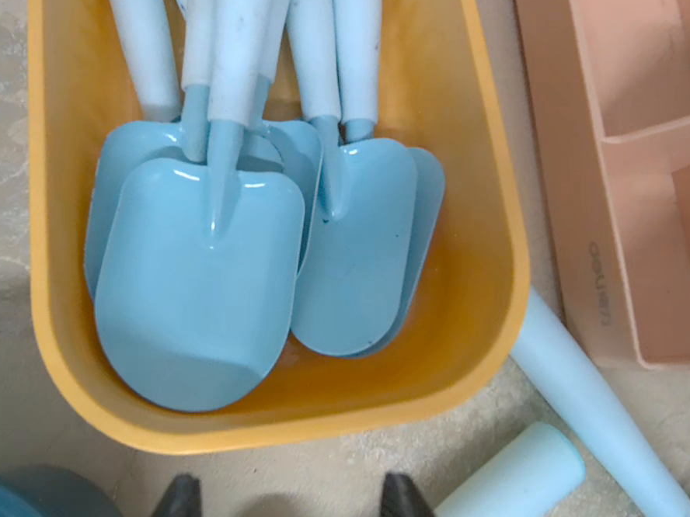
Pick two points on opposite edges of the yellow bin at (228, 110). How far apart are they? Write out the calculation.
Real size ≈ 16.7 cm
Endpoints: (29, 125), (495, 92)
Apparent size = √((495 − 29)² + (125 − 92)²) = 467 px
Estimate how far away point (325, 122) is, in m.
0.231
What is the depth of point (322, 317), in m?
0.202
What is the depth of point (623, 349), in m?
0.200
